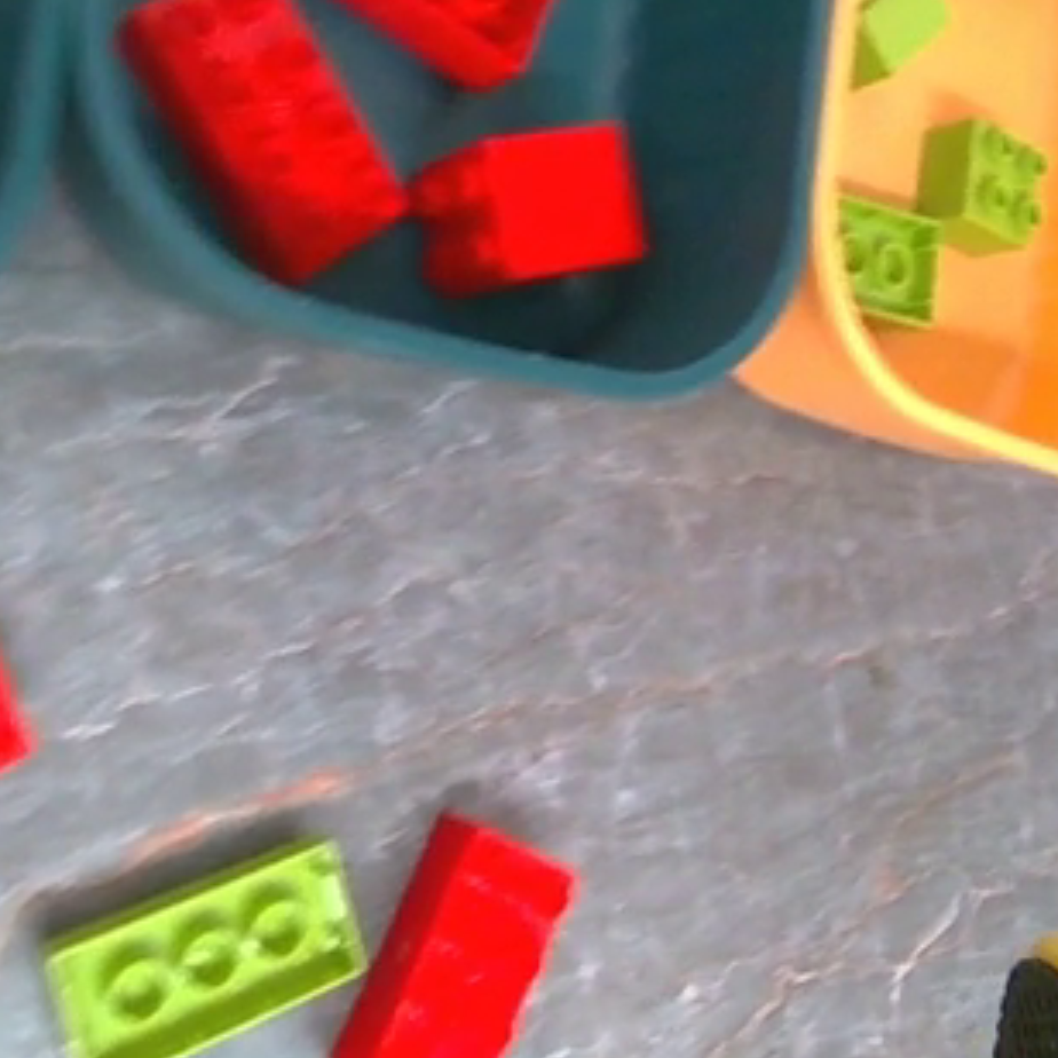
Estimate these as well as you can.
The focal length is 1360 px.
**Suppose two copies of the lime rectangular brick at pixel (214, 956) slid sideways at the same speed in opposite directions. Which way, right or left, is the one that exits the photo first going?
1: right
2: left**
2

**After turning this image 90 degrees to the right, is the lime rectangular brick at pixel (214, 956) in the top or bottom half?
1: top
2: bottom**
1

